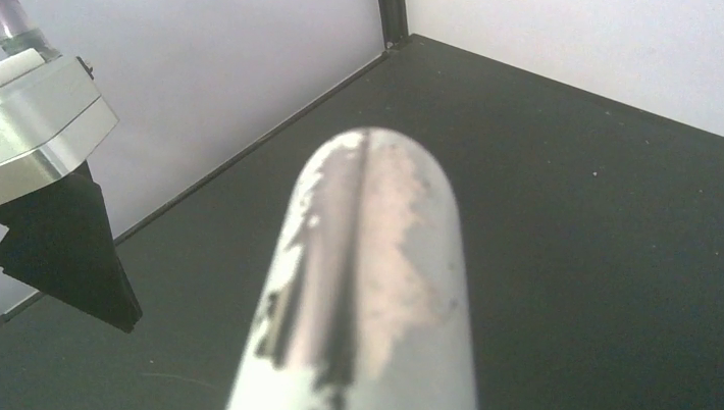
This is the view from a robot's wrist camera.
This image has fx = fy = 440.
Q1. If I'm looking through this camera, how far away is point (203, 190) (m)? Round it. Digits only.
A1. 0.51

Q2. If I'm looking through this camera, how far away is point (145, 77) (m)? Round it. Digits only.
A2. 0.48

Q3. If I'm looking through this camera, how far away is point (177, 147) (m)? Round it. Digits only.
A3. 0.55

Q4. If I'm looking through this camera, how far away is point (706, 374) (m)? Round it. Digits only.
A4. 0.30

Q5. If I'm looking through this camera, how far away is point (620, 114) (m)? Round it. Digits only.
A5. 0.47

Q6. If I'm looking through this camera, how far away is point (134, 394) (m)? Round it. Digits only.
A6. 0.36

